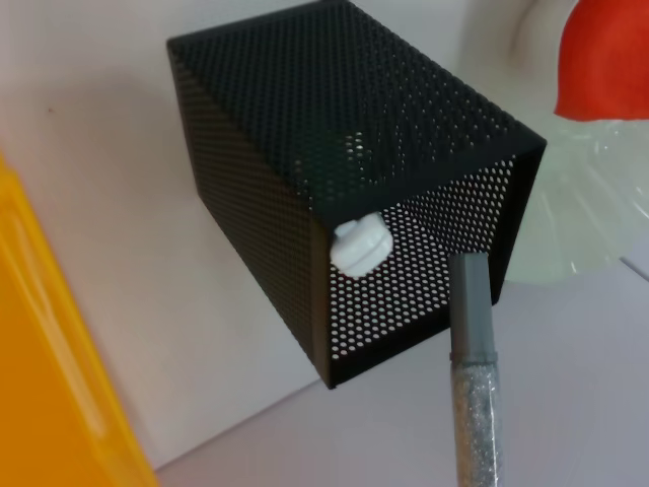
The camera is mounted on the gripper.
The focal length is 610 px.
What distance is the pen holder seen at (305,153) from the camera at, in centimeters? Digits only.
16
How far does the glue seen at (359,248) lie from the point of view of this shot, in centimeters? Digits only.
14
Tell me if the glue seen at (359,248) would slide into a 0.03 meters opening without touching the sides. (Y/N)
Y
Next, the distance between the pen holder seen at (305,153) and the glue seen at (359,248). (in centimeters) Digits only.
3
